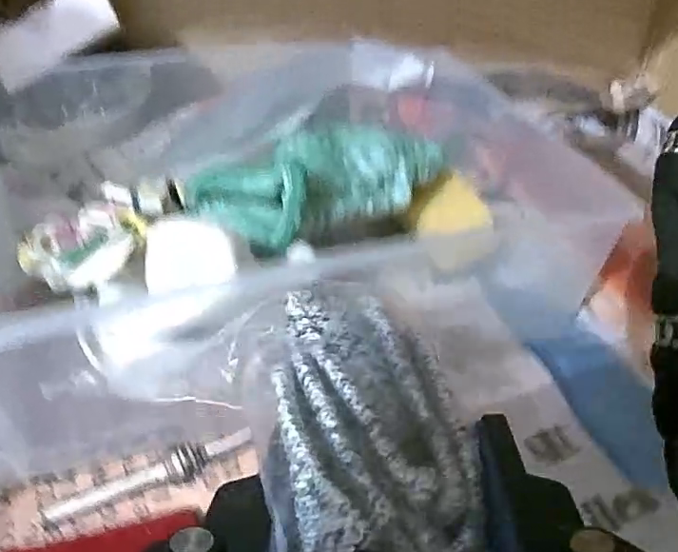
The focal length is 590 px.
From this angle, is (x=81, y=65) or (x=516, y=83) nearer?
(x=81, y=65)

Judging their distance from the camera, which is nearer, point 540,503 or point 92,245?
point 540,503

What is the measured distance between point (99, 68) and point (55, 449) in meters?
0.162

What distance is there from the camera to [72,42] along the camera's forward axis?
26.8 centimetres

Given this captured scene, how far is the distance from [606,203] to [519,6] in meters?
0.253

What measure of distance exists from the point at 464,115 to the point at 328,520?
0.252 metres

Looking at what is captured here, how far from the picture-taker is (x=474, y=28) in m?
0.405

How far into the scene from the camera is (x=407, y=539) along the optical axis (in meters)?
0.087

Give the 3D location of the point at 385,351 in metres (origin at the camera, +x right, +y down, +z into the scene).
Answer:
(0.009, 0.014, 0.109)

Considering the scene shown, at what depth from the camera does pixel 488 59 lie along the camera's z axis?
42.6 centimetres

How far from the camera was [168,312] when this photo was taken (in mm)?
139

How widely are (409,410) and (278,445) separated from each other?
0.024 m

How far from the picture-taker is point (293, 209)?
0.640ft

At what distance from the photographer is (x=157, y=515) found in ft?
0.539

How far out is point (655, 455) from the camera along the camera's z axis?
19.7 cm

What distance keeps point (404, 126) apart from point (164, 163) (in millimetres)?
146

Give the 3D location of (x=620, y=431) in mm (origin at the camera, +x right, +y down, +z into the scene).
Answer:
(111, 62, 206)

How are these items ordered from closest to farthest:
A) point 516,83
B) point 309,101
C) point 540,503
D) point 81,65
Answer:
point 540,503, point 81,65, point 309,101, point 516,83

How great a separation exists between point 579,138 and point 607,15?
0.112m

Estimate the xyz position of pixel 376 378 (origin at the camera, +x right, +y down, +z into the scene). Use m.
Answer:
(0.007, 0.018, 0.105)

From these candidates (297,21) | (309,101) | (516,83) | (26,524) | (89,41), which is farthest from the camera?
(516,83)

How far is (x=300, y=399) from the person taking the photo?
3.95 inches
